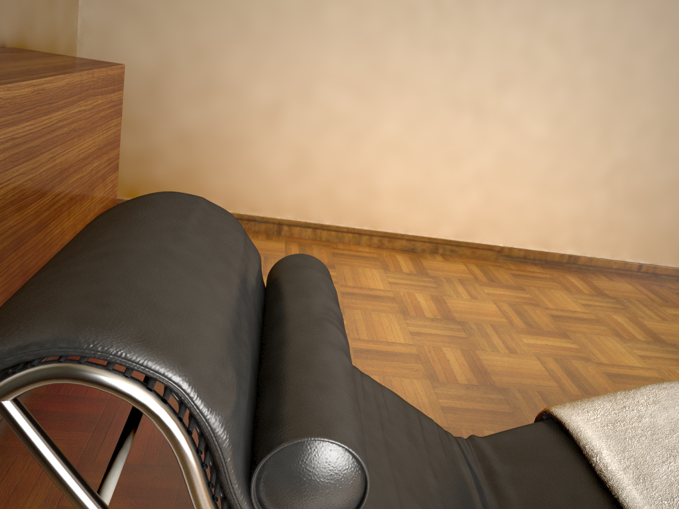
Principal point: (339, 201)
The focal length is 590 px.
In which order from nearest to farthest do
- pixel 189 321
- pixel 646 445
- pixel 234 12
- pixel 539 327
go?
pixel 189 321 < pixel 646 445 < pixel 539 327 < pixel 234 12

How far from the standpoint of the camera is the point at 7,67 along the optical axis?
1633 mm

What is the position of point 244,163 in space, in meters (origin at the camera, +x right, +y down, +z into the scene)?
(-0.53, -0.21, 3.26)

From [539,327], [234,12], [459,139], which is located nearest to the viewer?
[539,327]

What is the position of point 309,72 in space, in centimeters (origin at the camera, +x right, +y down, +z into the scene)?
(-16, -70, 315)

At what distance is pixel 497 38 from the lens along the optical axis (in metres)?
3.19

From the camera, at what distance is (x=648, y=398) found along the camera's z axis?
126 cm

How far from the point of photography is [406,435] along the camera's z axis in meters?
1.10

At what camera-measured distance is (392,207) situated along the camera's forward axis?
340 cm

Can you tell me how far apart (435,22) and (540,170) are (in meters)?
1.06

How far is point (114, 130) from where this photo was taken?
7.45 ft

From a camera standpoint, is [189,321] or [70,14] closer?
[189,321]

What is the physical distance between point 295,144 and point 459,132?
0.93 m

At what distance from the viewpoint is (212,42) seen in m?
3.07

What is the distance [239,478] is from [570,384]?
1.94 metres

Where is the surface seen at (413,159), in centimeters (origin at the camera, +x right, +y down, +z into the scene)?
(42, -24, 334)

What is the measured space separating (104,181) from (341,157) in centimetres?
141

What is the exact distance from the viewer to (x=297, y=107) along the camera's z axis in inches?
126

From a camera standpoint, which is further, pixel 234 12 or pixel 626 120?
pixel 626 120

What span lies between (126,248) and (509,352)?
6.54 ft

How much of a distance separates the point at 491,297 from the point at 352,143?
1.12m

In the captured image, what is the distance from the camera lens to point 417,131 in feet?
10.8

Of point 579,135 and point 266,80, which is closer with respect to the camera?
point 266,80
